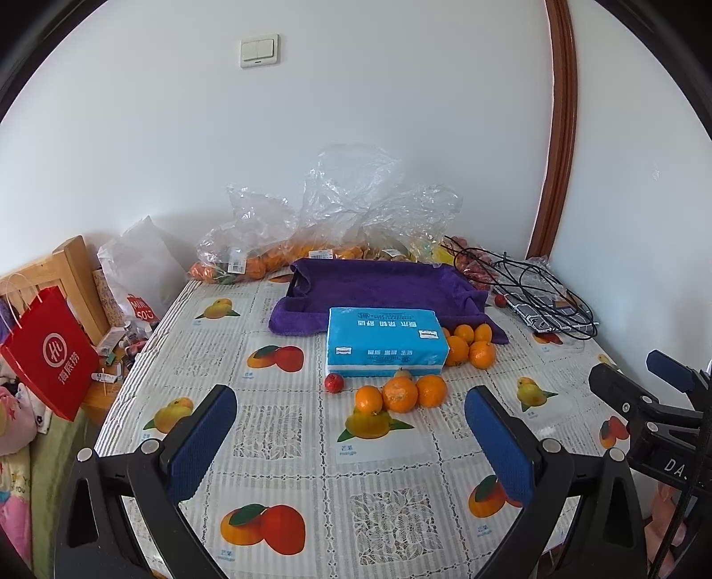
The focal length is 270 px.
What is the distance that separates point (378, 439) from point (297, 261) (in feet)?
1.304

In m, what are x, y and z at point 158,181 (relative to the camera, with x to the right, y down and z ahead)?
(-0.507, -0.335, 0.525)

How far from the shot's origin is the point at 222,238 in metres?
0.479

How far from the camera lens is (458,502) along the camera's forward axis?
8.38 inches

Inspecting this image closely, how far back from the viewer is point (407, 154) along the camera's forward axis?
22.56 inches

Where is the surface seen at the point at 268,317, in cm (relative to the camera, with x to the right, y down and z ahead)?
(-14.5, 1.3, 45.9)

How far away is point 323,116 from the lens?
0.504 m

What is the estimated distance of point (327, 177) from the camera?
41.8cm

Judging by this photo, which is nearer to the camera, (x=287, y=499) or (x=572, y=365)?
(x=287, y=499)

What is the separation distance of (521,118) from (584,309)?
53.6 centimetres

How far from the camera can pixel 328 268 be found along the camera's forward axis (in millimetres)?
576

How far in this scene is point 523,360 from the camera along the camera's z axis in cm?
38.5

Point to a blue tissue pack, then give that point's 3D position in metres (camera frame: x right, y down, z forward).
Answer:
(385, 341), at (0.041, 0.039, 0.334)

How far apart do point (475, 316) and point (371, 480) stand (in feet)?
0.997

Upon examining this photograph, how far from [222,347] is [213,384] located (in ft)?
0.249

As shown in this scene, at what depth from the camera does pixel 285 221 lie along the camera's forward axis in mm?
475

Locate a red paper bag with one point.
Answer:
(49, 356)

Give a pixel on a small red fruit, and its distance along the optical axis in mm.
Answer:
[334,382], 330 mm

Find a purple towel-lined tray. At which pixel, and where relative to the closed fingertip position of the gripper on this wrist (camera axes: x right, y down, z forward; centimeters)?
(378, 287), offset (5.4, -7.8, 41.6)

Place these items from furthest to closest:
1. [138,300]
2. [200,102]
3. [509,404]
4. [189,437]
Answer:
[138,300]
[200,102]
[509,404]
[189,437]

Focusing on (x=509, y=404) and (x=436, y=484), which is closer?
(x=436, y=484)
